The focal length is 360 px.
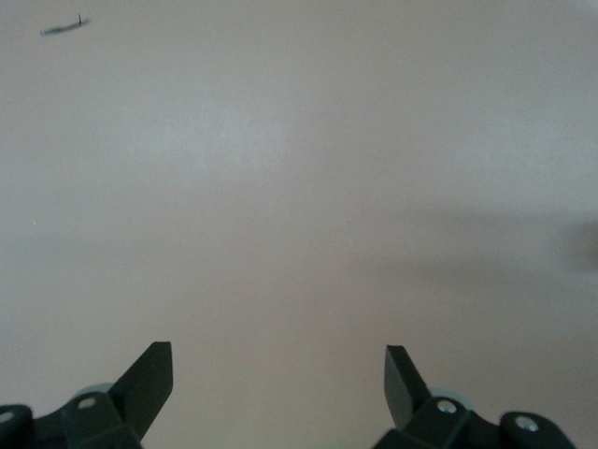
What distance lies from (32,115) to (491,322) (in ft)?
2.828

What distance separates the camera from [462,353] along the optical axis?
623 mm

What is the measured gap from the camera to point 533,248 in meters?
0.586

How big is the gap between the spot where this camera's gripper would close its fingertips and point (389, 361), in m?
0.050

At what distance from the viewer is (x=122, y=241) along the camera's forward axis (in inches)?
25.27

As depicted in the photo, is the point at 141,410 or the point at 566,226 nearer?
the point at 141,410

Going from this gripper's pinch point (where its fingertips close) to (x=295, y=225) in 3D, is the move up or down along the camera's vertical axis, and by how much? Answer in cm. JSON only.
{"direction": "up", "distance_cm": 6.7}

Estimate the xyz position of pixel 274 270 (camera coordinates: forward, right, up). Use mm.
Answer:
(628, -48, -73)

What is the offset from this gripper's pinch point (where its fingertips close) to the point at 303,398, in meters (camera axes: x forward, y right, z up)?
(0.498, 0.013, -0.250)

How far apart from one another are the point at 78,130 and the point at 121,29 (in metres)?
0.183

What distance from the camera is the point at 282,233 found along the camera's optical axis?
24.26 inches

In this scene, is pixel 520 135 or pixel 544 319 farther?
pixel 544 319

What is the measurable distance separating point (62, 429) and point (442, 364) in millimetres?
642

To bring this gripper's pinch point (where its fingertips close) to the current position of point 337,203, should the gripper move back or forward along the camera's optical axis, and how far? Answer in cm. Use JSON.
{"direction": "forward", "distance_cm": 43.6}

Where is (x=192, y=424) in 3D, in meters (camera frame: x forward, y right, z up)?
(0.690, -0.209, -0.375)

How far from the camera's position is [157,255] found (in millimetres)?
641

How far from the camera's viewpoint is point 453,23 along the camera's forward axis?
544 millimetres

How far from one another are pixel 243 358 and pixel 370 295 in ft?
0.849

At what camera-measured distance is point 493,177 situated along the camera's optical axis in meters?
0.574

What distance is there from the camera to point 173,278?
25.39 inches

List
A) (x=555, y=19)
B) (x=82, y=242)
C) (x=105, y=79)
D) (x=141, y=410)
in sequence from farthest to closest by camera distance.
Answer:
(x=82, y=242)
(x=105, y=79)
(x=555, y=19)
(x=141, y=410)

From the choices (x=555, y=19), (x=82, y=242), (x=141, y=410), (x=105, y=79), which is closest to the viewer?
(x=141, y=410)

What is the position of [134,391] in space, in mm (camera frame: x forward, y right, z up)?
(117, -55, -53)

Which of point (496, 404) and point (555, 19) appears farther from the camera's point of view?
point (496, 404)

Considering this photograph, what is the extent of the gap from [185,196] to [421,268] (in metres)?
0.419

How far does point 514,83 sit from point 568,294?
1.156 feet

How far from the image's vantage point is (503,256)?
592 millimetres
